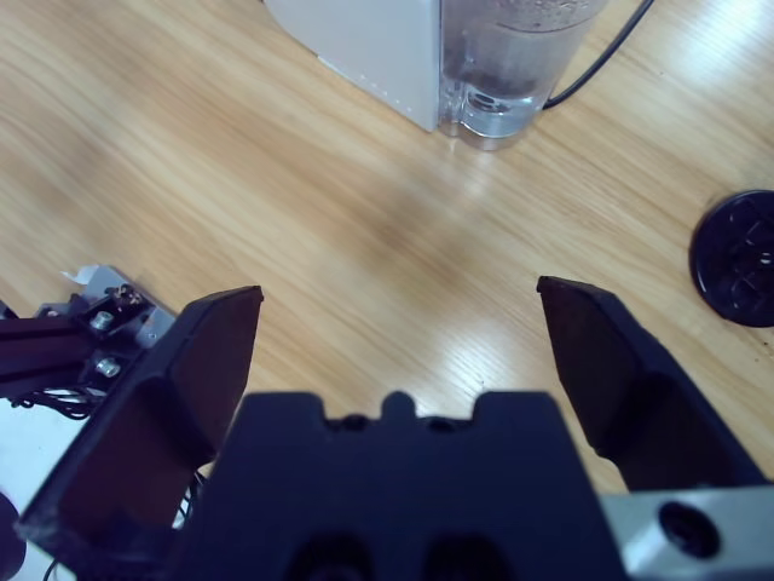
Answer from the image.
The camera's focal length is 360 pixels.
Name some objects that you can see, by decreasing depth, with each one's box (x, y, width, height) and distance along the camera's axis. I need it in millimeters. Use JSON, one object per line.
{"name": "black round plastic lid", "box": [689, 190, 85, 137], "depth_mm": 283}
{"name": "white coffee machine", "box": [265, 0, 342, 149], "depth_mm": 210}

